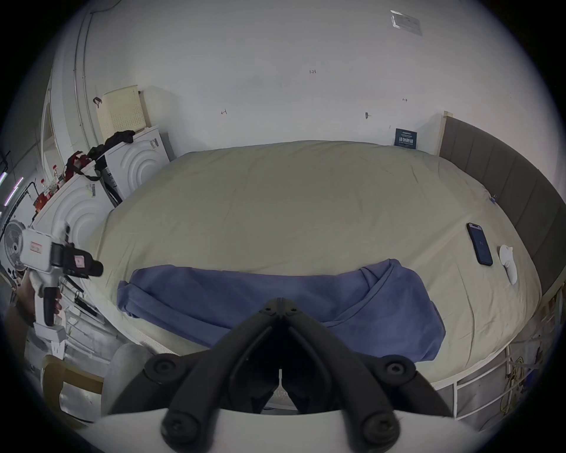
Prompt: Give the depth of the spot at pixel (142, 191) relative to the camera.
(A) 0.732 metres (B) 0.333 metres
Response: A

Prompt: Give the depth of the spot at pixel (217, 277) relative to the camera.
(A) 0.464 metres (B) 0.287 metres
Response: B

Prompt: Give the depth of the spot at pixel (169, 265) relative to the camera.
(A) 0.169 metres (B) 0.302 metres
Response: B

